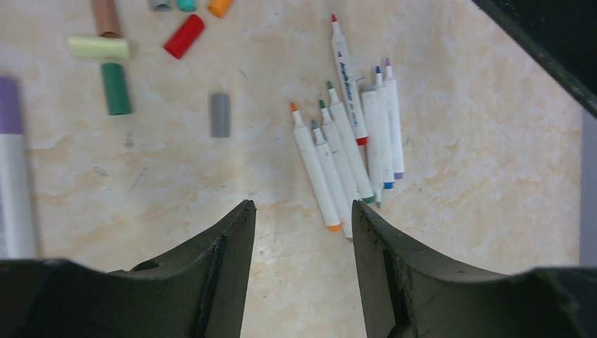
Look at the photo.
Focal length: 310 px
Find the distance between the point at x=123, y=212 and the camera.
The point at x=123, y=212 sits about 19.5 cm away.

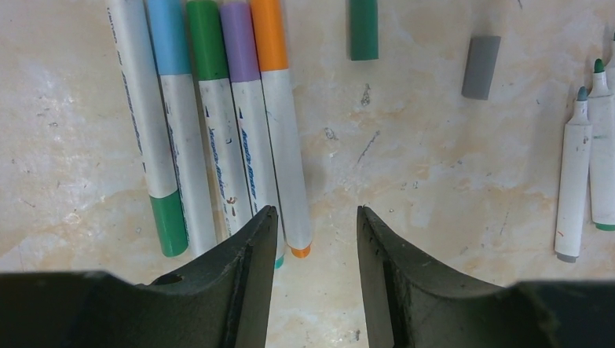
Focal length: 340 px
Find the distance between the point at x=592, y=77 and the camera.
The point at x=592, y=77 sits about 18.6 cm away.

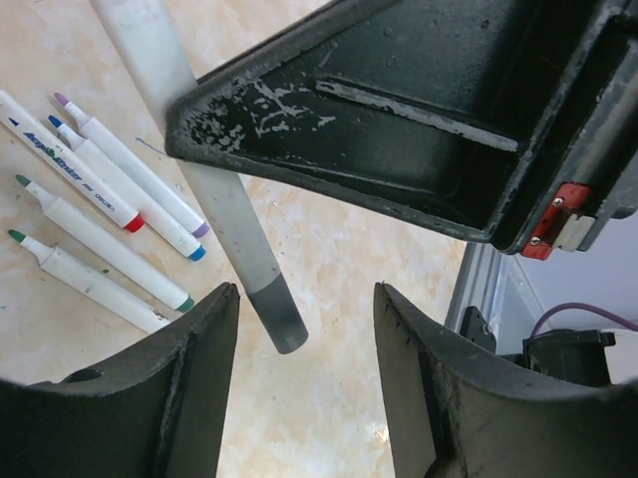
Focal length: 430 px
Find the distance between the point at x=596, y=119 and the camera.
The point at x=596, y=119 sits about 8.7 cm away.

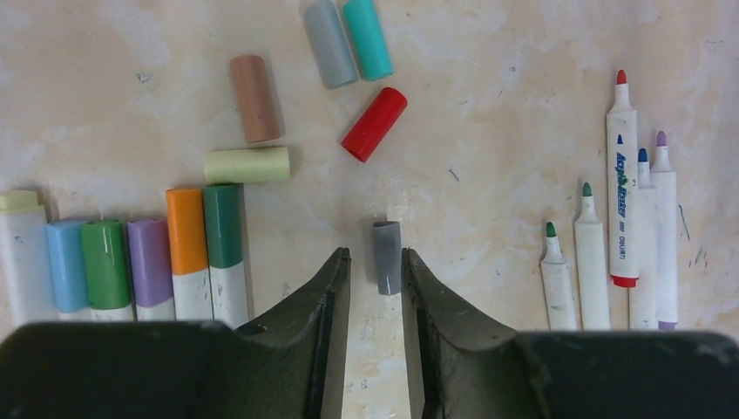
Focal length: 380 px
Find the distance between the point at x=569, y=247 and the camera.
The point at x=569, y=247 sits about 19.6 cm away.

